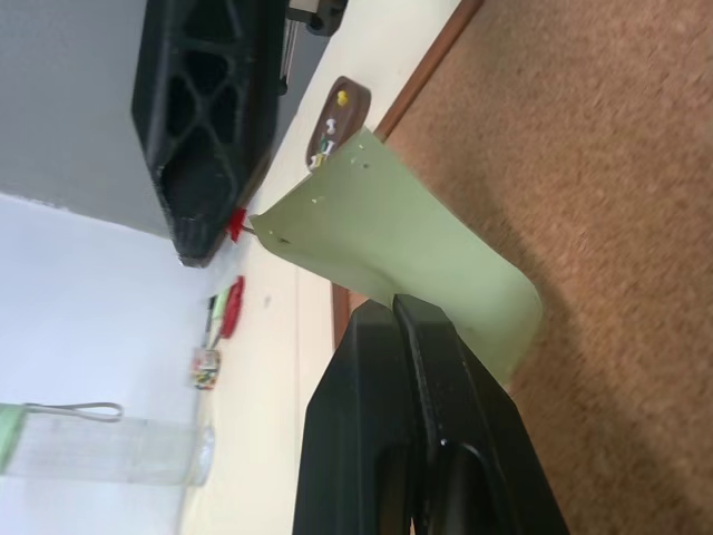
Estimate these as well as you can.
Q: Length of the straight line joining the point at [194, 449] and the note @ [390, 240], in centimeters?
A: 49.7
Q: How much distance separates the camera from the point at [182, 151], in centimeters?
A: 7.6
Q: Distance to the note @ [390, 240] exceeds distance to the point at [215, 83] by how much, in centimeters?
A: 5.0
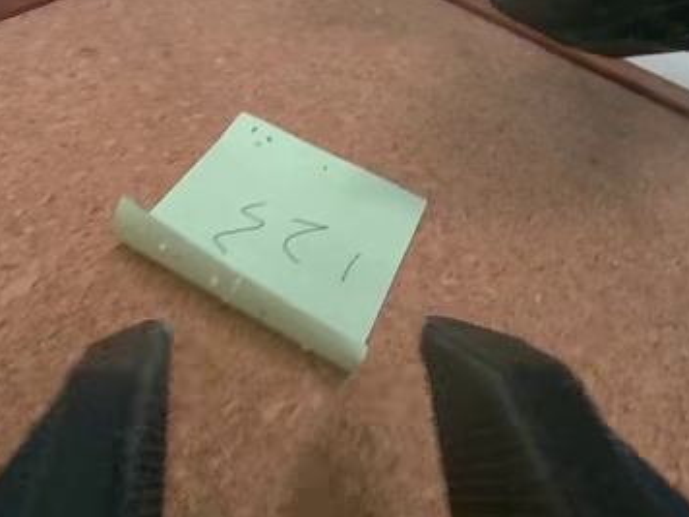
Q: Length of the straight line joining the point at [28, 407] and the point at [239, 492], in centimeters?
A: 3.5
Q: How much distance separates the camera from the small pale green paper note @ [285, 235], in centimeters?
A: 16.3
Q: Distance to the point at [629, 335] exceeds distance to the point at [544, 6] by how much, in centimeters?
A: 2.5
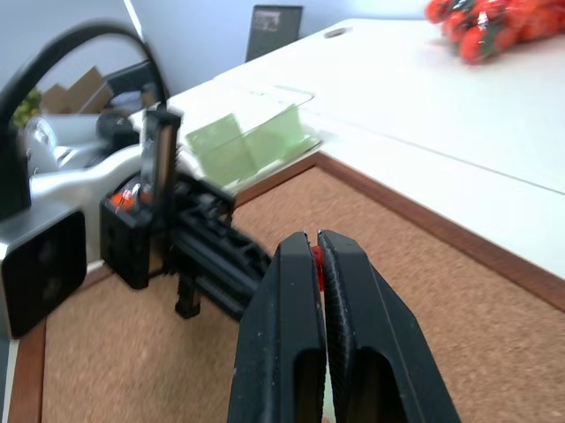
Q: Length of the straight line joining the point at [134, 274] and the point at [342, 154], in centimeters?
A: 25.7
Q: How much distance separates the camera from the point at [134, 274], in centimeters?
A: 15.3
